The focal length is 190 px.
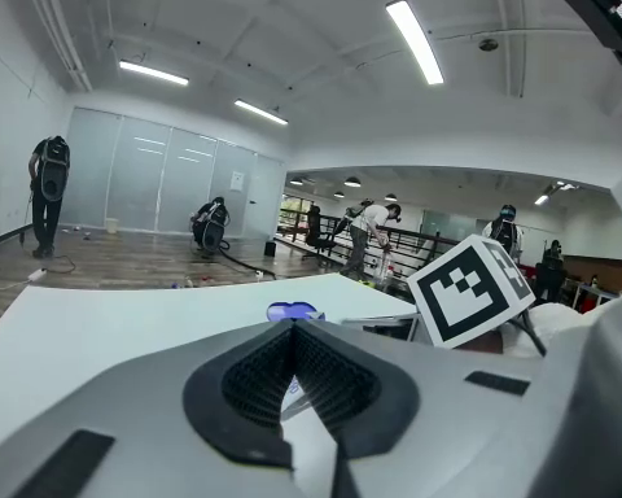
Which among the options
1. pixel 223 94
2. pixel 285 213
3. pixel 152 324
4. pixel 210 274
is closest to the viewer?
pixel 152 324

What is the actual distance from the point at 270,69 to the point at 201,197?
9.772ft

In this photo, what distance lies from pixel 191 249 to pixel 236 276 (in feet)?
4.085

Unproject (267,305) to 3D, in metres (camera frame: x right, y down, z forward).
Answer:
(-0.094, 0.126, 0.419)

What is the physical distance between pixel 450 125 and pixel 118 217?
19.529 ft

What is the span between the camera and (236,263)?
277.2 cm

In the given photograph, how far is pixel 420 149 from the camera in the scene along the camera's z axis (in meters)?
2.713

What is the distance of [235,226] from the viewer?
4.474 m

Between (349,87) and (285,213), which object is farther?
(285,213)

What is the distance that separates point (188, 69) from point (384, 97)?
3.854 m

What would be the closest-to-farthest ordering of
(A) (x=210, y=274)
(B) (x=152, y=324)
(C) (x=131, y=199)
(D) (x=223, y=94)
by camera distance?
(B) (x=152, y=324), (A) (x=210, y=274), (C) (x=131, y=199), (D) (x=223, y=94)

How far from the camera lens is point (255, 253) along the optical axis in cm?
360.9

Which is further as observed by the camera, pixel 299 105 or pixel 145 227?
pixel 299 105

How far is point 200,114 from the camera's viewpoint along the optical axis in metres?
3.164

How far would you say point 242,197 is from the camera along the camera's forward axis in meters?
4.416

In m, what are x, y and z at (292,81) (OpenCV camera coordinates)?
(-0.296, -3.272, 3.017)

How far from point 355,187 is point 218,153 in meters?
3.659

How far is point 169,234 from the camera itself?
3422mm

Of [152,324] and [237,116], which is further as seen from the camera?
[237,116]

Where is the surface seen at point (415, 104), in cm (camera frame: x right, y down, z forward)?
(184.7, -239.3, 264.5)

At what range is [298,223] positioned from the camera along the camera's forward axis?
17.223ft

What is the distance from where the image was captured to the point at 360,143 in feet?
11.337

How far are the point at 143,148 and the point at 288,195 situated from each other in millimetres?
3696
